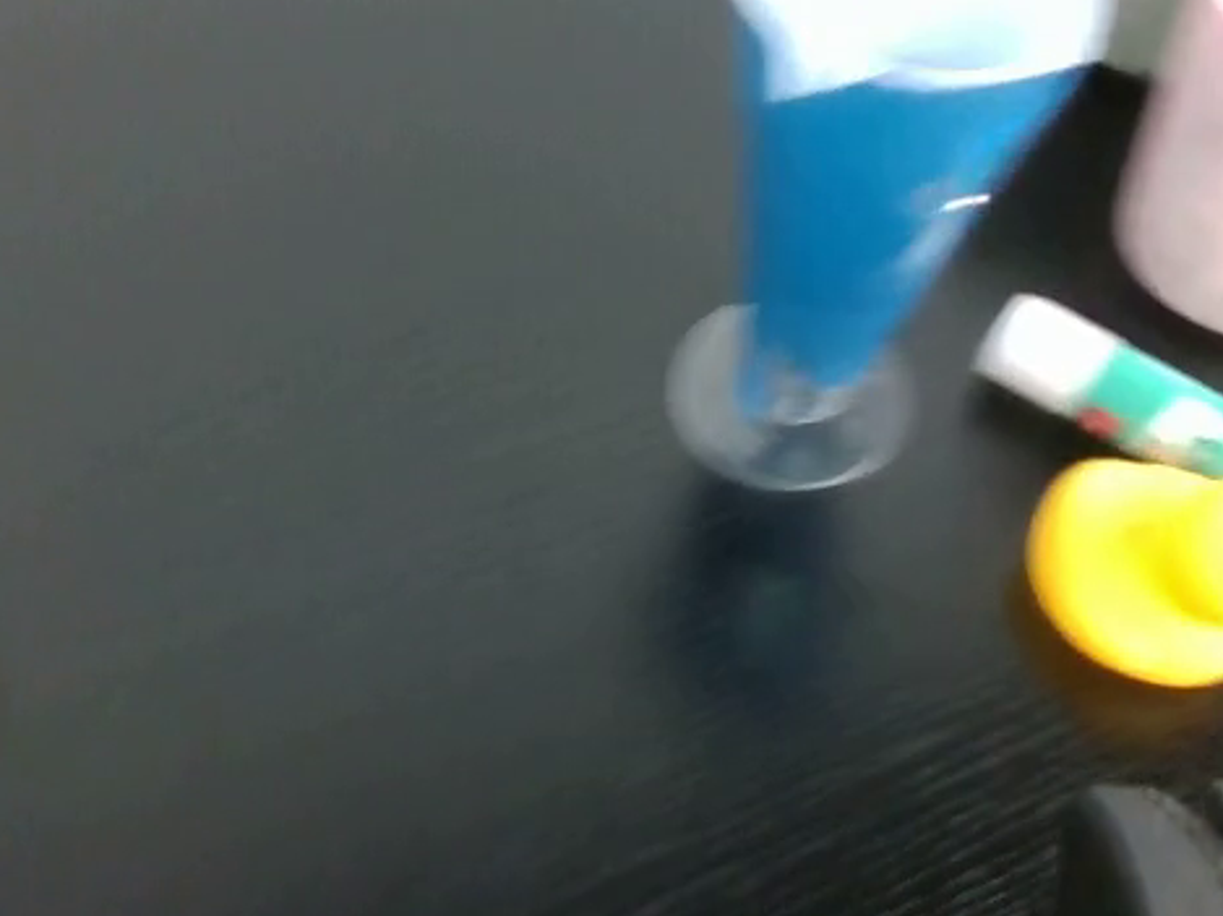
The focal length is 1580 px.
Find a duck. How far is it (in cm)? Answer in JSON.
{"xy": [1169, 575], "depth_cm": 30.9}
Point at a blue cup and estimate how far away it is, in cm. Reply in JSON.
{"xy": [921, 1], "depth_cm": 24.9}
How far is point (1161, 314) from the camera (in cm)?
37.4
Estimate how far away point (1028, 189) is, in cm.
39.4
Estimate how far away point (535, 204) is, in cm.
38.9
